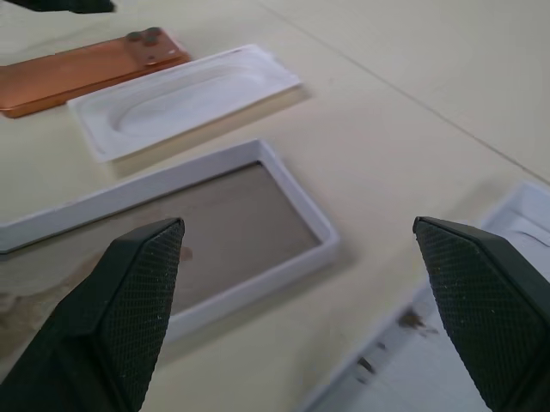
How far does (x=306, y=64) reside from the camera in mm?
336

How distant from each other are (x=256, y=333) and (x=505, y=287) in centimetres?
12.1

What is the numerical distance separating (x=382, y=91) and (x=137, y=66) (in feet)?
0.745

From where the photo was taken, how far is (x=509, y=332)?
0.063m

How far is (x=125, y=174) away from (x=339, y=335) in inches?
7.03

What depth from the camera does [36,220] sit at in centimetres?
20.0

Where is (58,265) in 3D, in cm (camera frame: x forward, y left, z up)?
(19.2, 12.1, -3.4)

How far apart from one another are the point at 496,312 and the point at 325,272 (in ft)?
0.391

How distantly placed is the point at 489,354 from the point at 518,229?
0.165 meters

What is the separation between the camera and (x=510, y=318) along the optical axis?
6.3 centimetres

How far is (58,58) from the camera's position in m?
0.326

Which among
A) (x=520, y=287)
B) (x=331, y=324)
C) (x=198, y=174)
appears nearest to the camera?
(x=520, y=287)

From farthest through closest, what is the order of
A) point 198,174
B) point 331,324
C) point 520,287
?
point 198,174
point 331,324
point 520,287

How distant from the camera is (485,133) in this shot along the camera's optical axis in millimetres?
259

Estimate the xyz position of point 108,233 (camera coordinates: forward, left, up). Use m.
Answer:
(0.206, 0.099, -0.017)

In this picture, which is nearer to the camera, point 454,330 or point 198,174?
point 454,330

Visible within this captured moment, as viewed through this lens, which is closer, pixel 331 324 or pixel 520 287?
pixel 520 287

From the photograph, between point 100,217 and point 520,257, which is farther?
point 100,217

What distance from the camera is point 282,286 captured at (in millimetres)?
180

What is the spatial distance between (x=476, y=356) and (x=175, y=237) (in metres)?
0.079

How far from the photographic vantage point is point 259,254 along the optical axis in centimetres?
19.2

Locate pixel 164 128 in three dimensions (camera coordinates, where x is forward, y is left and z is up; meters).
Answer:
(0.274, 0.086, 0.063)

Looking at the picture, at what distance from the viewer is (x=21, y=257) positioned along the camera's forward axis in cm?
19.5
